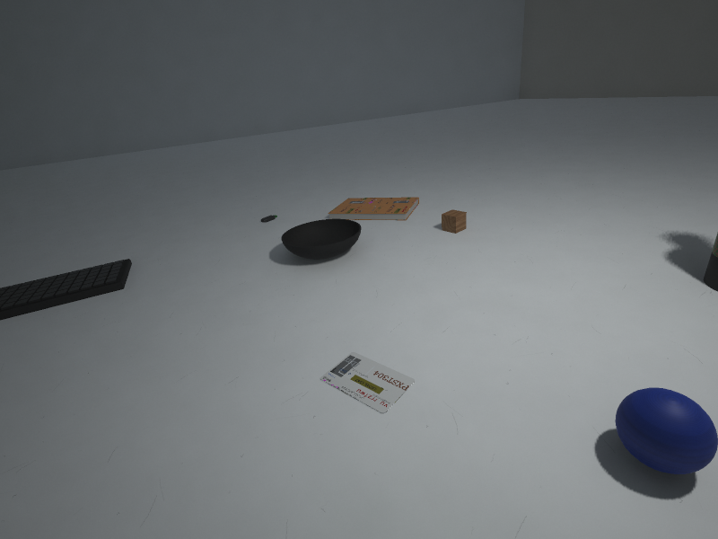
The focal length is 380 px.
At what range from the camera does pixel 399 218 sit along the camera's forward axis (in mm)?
845

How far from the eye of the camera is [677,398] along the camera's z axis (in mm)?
259

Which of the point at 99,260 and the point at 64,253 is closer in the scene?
the point at 99,260

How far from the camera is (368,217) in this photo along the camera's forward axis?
0.872 m

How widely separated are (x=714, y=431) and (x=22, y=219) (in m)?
1.772

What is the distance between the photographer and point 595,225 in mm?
695

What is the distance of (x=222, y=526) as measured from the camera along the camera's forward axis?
27.1cm

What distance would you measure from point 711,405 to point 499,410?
0.564 ft

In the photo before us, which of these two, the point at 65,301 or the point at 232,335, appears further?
the point at 65,301

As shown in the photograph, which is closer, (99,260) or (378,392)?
(378,392)

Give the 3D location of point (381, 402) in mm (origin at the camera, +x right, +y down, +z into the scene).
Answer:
(22, 127, 360)

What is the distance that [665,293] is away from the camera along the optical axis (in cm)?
47.3

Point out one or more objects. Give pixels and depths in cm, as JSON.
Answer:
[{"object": "bowl", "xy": [321, 236], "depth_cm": 76.8}, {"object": "book", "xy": [375, 208], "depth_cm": 89.1}, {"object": "ball", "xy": [666, 430], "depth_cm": 24.8}, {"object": "card", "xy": [368, 381], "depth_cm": 38.9}]

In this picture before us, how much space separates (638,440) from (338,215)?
72.3cm

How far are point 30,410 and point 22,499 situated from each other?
0.132 metres

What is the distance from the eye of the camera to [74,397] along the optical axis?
0.419 metres

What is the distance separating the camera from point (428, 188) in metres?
1.073

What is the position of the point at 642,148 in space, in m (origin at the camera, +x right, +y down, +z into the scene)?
(0.916, -0.391, 1.224)
